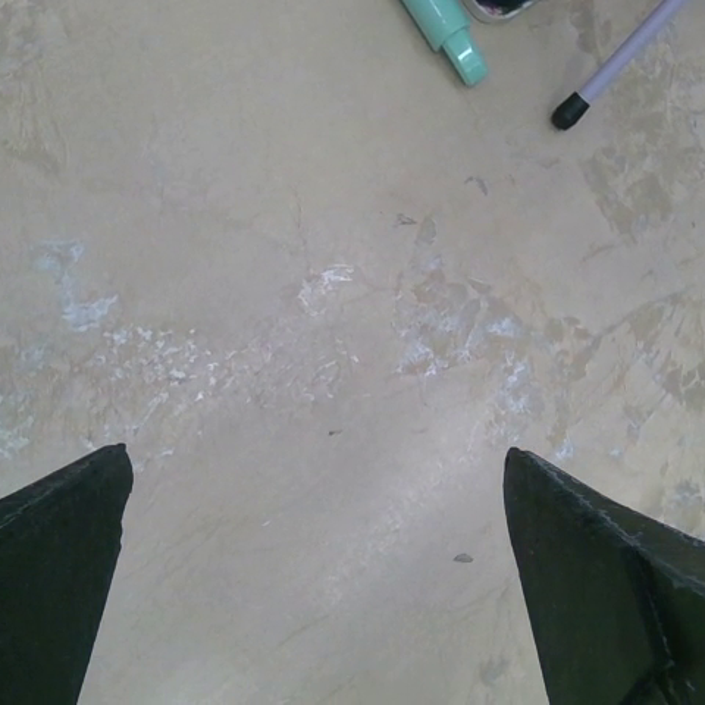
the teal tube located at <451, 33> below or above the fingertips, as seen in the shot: above
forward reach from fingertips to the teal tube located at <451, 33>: 15.5 in
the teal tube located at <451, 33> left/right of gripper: right
